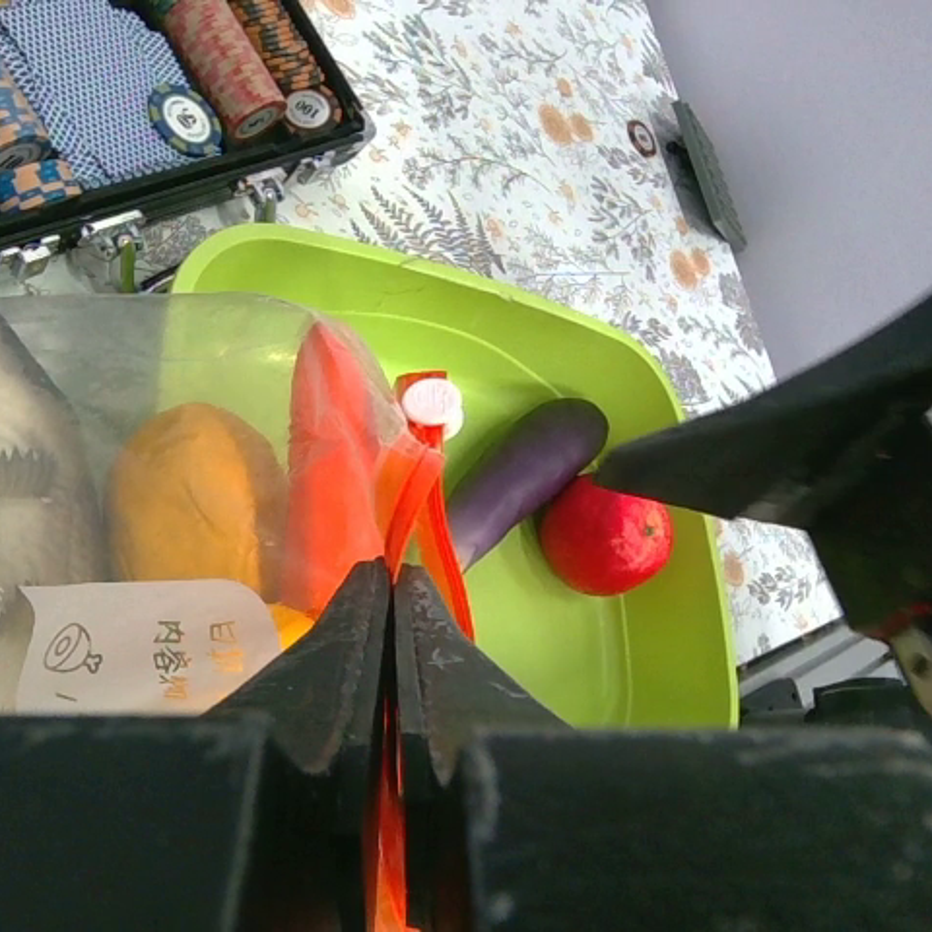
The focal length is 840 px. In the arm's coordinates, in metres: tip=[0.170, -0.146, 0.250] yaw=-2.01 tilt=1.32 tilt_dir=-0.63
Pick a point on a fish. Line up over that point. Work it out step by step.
Fish: pixel (6, 486)
Spot straight below the gripper: (36, 698)
Gap right in the picture ~ -0.049 m
Gap up in the picture ~ 0.032 m
Picture right, in the arm's axes = (cos(yaw), sin(yaw)) = (cos(-2.01), sin(-2.01)) = (-0.425, -0.905)
Picture up, in the arm's axes = (-sin(yaw), cos(yaw)) = (0.905, -0.425)
Move = gap right * picture right + gap up * picture up = -0.049 * (-0.425, -0.905) + 0.032 * (0.905, -0.425) = (0.050, 0.031) m
Target = tip + move = (0.170, -0.146) + (0.050, 0.031) = (0.220, -0.115) m
Distance to move = sqrt(0.050**2 + 0.031**2) = 0.059 m
Lined up already (within 0.02 m)? 0.059 >= 0.02, so no
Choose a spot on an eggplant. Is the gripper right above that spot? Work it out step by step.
Eggplant: pixel (515, 480)
Spot straight below the gripper: (36, 698)
Gap right in the picture ~ 0.243 m
Gap up in the picture ~ 0.142 m
Picture right, in the arm's axes = (cos(yaw), sin(yaw)) = (cos(-2.01), sin(-2.01)) = (-0.425, -0.905)
Picture up, in the arm's axes = (-sin(yaw), cos(yaw)) = (0.905, -0.425)
Move = gap right * picture right + gap up * picture up = 0.243 * (-0.425, -0.905) + 0.142 * (0.905, -0.425) = (0.025, -0.280) m
Target = tip + move = (0.170, -0.146) + (0.025, -0.280) = (0.195, -0.426) m
Distance to move = sqrt(0.025**2 + (-0.280)**2) = 0.281 m
Lined up (within 0.02 m)? 0.281 >= 0.02, so no
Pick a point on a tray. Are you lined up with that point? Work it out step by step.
Tray: pixel (624, 661)
Spot straight below the gripper: (36, 698)
Gap right in the picture ~ 0.373 m
Gap up in the picture ~ 0.055 m
Picture right, in the arm's axes = (cos(yaw), sin(yaw)) = (cos(-2.01), sin(-2.01)) = (-0.425, -0.905)
Picture up, in the arm's axes = (-sin(yaw), cos(yaw)) = (0.905, -0.425)
Move = gap right * picture right + gap up * picture up = 0.373 * (-0.425, -0.905) + 0.055 * (0.905, -0.425) = (-0.109, -0.361) m
Target = tip + move = (0.170, -0.146) + (-0.109, -0.361) = (0.061, -0.507) m
Distance to move = sqrt((-0.109)**2 + (-0.361)**2) = 0.377 m
Lined up (within 0.02 m)? 0.377 >= 0.02, so no
